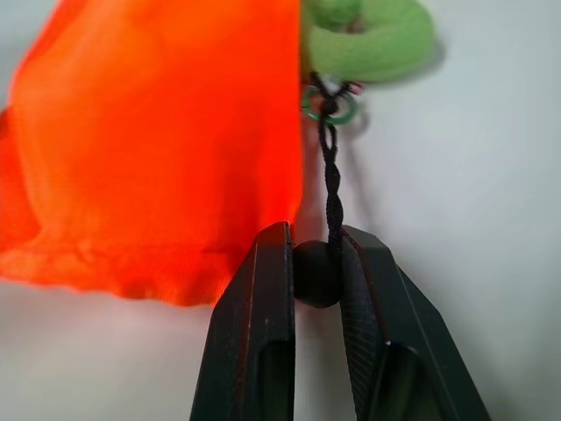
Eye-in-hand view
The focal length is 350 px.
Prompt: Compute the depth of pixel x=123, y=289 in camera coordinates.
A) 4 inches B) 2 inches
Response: A

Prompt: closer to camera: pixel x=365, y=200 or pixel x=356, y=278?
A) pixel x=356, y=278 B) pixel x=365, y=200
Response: A

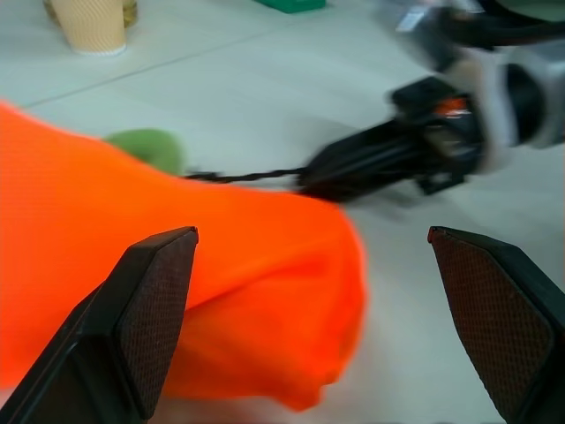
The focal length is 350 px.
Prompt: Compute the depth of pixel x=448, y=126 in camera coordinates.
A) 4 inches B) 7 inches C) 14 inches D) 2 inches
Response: B

